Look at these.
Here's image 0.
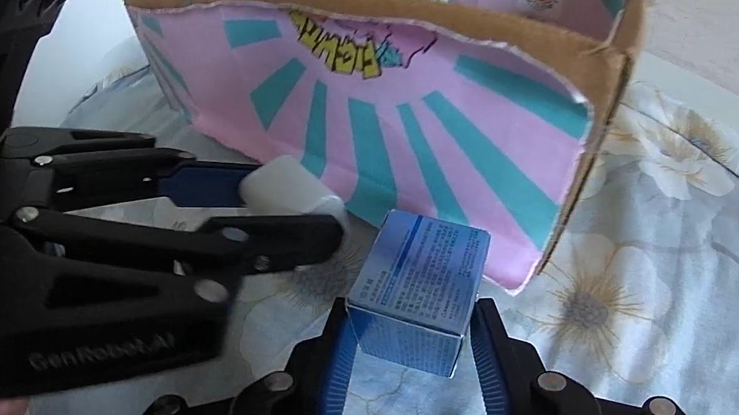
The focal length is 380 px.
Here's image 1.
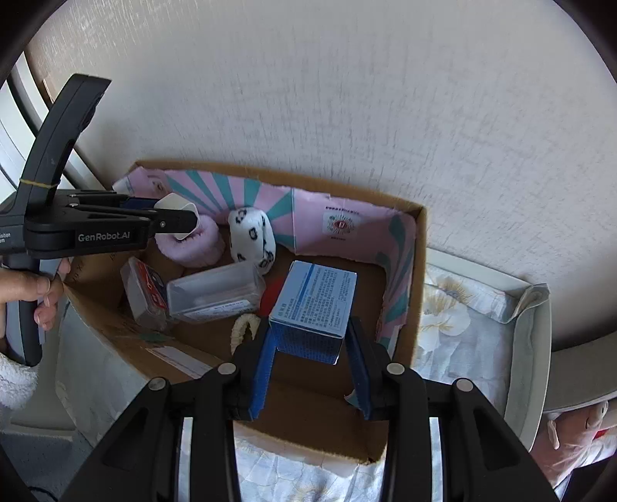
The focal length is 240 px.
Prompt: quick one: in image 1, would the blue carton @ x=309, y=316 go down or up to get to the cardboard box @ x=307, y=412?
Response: Down

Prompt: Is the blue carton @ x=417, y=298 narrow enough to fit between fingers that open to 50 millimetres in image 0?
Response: Yes

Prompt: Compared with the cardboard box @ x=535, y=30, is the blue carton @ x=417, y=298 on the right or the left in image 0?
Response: Left

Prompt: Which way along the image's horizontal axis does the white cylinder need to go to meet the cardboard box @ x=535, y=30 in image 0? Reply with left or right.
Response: Right

